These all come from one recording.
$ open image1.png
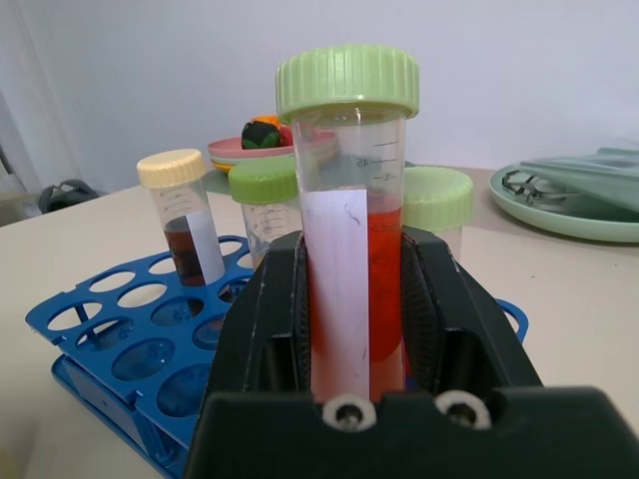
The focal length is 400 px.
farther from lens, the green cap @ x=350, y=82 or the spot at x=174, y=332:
the spot at x=174, y=332
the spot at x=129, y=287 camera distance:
0.236 m
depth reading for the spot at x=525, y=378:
0.064 m
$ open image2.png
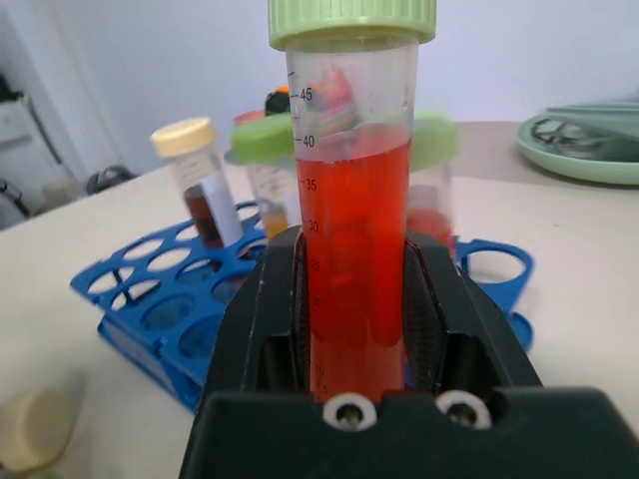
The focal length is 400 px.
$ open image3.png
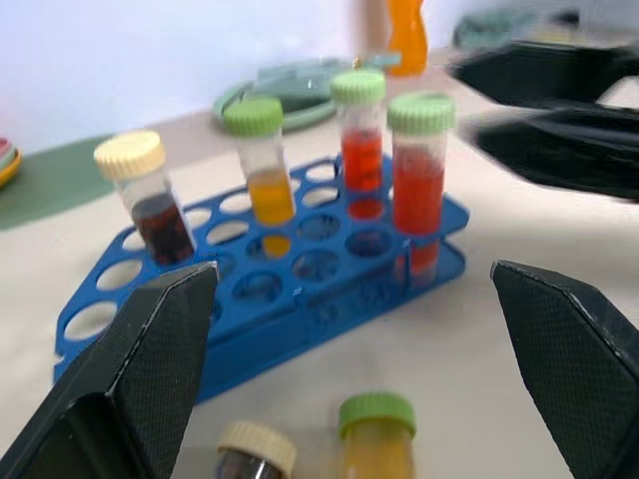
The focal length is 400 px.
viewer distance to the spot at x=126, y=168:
0.199 m
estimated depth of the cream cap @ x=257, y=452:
0.162 m
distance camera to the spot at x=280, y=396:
0.212 m
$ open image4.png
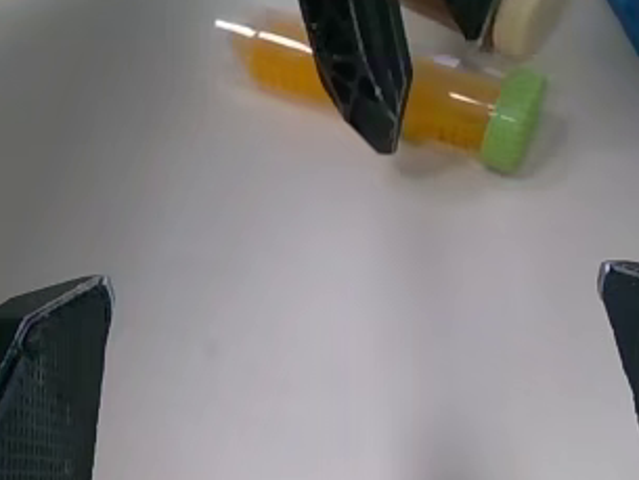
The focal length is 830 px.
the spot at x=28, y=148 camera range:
0.275 m
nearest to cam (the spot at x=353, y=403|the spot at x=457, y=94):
the spot at x=353, y=403
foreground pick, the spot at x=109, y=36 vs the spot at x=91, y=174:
the spot at x=91, y=174
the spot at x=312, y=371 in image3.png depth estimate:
0.222 m
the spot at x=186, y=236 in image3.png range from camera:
0.244 m
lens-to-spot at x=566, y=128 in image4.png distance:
0.300 m
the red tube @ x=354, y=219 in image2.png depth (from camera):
0.083 m
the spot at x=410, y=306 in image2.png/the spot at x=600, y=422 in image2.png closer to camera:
the spot at x=600, y=422 in image2.png
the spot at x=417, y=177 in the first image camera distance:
0.128 m
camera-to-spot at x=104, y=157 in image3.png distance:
0.197 m
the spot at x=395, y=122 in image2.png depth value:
0.079 m
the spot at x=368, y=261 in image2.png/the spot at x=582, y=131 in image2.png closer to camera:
the spot at x=368, y=261 in image2.png
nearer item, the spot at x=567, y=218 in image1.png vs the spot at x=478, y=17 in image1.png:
the spot at x=567, y=218 in image1.png
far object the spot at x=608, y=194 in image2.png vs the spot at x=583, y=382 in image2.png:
the spot at x=608, y=194 in image2.png
